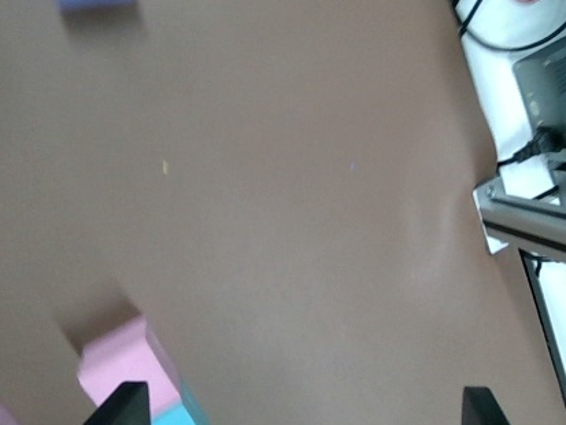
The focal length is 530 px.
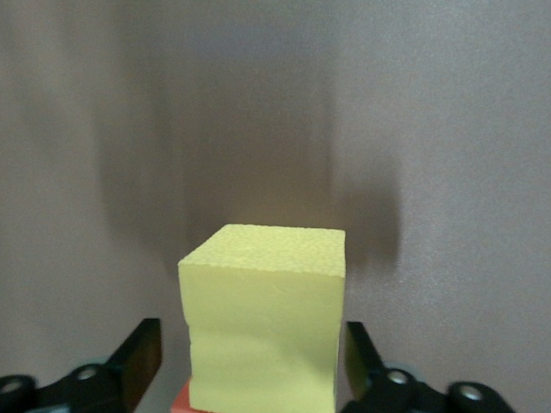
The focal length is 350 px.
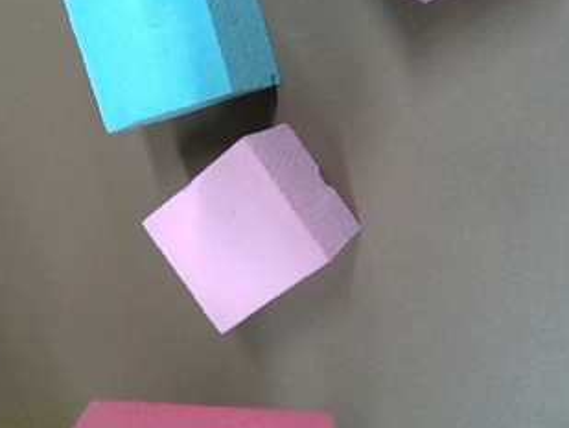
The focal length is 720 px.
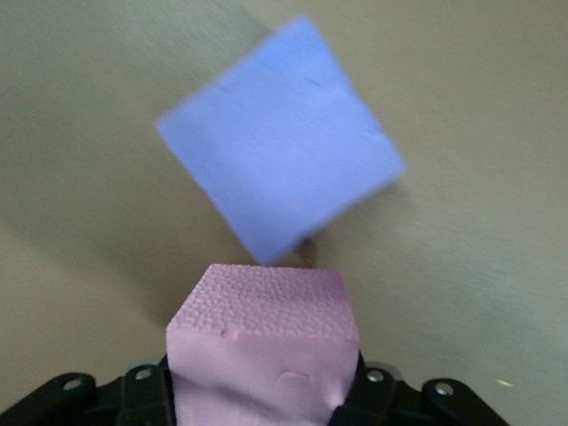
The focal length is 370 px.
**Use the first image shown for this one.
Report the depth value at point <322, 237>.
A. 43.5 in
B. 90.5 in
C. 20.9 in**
C

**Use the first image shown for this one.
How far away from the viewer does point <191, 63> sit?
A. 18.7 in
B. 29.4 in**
A

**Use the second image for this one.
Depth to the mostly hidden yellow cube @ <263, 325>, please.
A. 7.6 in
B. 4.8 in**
B

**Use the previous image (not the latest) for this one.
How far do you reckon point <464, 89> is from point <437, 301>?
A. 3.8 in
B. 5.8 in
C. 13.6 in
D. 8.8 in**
A

